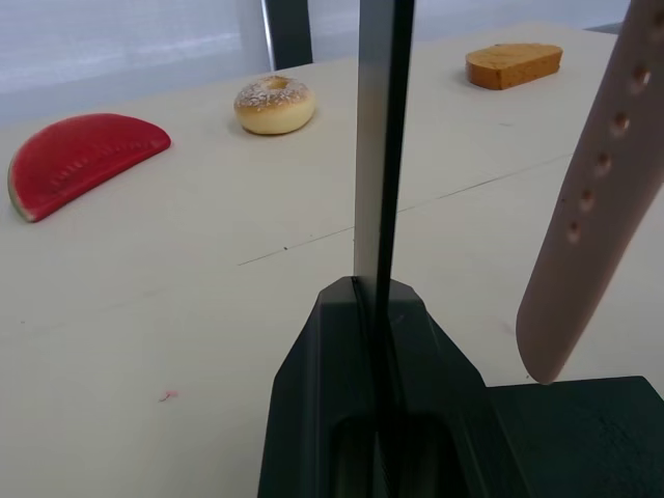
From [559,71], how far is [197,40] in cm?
54.1

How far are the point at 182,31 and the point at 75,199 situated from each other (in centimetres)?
44.3

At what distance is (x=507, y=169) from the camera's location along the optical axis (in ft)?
1.019

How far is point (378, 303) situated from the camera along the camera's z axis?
0.229 feet

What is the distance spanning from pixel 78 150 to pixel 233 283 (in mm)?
212

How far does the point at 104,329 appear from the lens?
209mm

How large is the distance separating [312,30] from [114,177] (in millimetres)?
508

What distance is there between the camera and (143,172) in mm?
359

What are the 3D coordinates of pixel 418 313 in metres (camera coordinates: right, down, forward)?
(0.016, 0.011, 0.073)

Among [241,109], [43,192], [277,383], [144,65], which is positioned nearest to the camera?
[277,383]

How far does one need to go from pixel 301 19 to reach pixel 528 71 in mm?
401

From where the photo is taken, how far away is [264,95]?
0.384 meters

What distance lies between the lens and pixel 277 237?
0.260 metres

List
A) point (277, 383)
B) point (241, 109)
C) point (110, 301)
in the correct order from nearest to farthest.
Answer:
point (277, 383) → point (110, 301) → point (241, 109)

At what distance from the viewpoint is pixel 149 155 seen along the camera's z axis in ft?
1.235

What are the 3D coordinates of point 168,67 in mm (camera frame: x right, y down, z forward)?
(-264, -298, 660)

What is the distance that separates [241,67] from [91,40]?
0.228 metres

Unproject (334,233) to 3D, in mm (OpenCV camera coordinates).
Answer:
(3, -10, 258)

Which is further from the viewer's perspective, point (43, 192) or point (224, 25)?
point (224, 25)

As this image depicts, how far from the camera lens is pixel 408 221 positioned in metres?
0.263

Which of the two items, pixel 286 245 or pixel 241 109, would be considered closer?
pixel 286 245

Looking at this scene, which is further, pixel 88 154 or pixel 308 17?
pixel 308 17

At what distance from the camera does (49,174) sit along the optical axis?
31.0 centimetres
